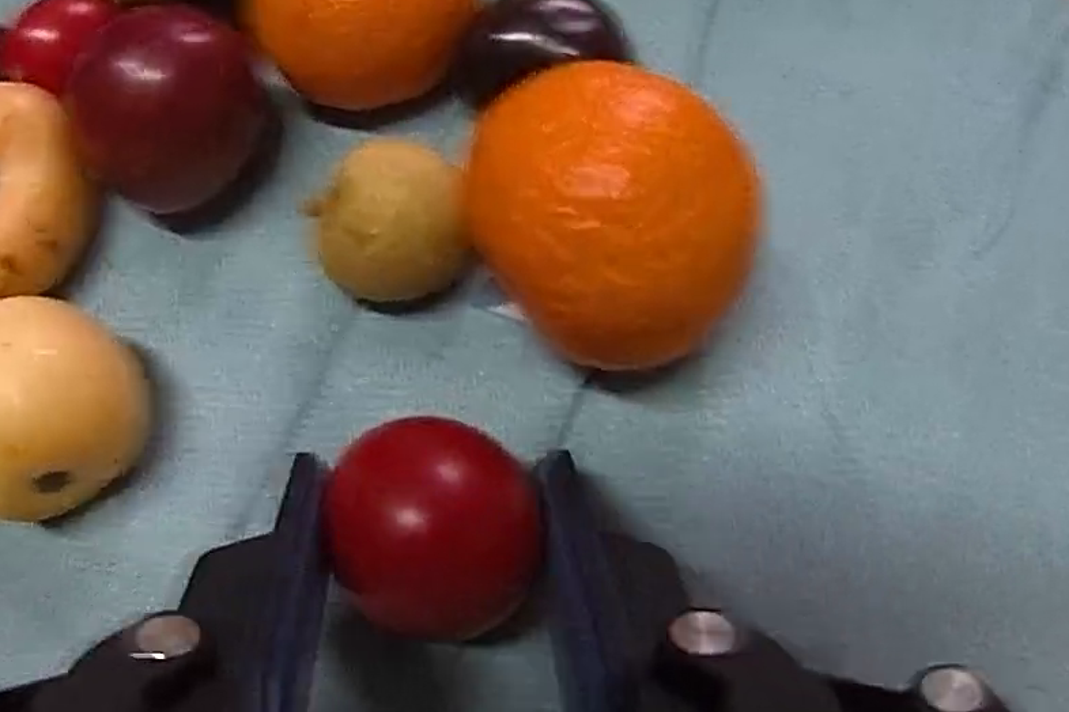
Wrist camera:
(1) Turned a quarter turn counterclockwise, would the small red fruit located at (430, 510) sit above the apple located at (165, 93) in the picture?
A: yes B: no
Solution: A
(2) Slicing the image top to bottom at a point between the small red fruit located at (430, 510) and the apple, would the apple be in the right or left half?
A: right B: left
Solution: B
